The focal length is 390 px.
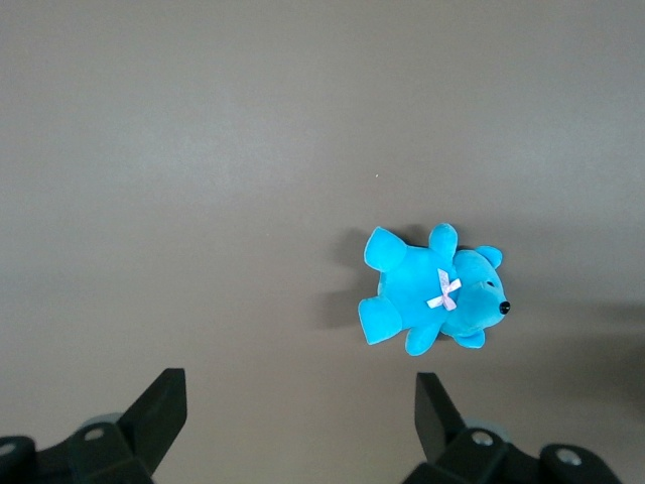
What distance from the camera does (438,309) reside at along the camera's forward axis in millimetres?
509

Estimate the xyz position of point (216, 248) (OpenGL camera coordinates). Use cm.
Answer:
(-15.4, -0.2, -55.2)

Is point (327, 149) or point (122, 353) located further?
point (122, 353)

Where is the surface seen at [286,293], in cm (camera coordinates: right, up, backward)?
(-5.5, -6.7, -56.0)

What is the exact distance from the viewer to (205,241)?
1.807 ft

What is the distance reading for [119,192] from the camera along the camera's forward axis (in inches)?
21.38

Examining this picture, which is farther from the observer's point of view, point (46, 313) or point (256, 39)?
point (46, 313)

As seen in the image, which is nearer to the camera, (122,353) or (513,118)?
(513,118)

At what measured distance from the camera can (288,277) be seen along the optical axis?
55.6cm

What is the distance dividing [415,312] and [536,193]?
22.9 centimetres

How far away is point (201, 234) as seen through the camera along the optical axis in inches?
21.62

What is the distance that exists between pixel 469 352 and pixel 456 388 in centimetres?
6.3

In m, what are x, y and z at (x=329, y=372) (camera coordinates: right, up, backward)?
(0.005, -0.185, -0.576)

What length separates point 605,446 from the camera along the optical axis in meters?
0.598

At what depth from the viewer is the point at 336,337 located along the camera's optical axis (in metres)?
0.567

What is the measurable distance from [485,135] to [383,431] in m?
0.449

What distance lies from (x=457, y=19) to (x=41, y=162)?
58.8cm

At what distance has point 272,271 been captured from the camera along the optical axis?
555 millimetres

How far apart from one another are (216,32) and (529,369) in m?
0.632

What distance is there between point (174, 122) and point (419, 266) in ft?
1.245

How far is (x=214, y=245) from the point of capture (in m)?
0.551
